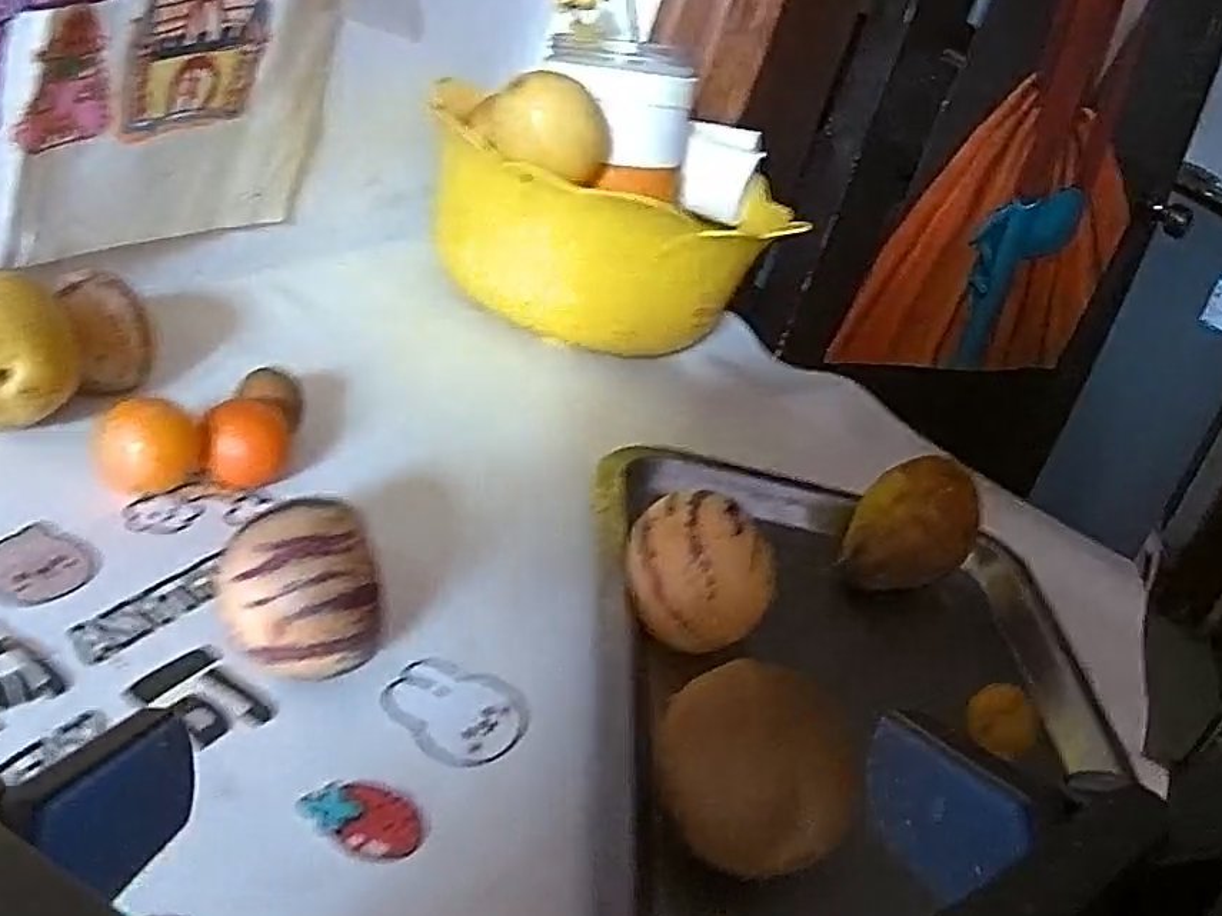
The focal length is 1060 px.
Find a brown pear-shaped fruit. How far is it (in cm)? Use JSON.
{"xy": [915, 523], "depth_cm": 41.2}
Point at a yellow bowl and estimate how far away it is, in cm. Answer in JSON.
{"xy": [593, 252], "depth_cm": 50.5}
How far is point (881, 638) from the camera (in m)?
0.401
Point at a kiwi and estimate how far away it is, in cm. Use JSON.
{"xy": [753, 766], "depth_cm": 26.2}
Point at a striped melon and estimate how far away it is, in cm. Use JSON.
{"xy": [701, 569], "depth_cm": 34.0}
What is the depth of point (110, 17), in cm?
36.3
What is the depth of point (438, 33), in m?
0.567
